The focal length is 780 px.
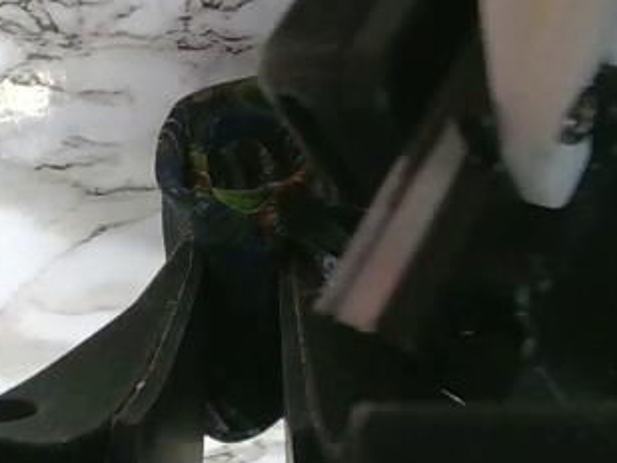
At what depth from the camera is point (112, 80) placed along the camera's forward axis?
0.591ft

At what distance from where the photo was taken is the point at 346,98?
0.239 feet

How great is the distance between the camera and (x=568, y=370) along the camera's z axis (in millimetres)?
76

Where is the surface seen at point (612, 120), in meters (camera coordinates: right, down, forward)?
(0.027, -0.010, 0.070)

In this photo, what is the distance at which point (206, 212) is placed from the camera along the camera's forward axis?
12.6 cm

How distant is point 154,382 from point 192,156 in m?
0.072

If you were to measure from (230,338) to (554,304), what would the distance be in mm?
72

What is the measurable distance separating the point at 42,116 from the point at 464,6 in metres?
0.132

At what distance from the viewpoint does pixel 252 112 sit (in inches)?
6.28

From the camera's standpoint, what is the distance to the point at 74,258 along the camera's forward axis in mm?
201

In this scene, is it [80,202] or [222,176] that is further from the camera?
[80,202]

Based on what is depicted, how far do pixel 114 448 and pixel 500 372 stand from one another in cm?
3.3

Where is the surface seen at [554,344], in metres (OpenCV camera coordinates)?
(0.022, 0.010, 0.072)

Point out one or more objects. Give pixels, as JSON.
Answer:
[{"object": "coil", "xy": [236, 178]}]

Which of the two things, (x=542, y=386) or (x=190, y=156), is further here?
(x=190, y=156)

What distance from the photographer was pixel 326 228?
142mm

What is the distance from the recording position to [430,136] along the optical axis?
72 millimetres

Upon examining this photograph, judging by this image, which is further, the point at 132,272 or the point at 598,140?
the point at 132,272
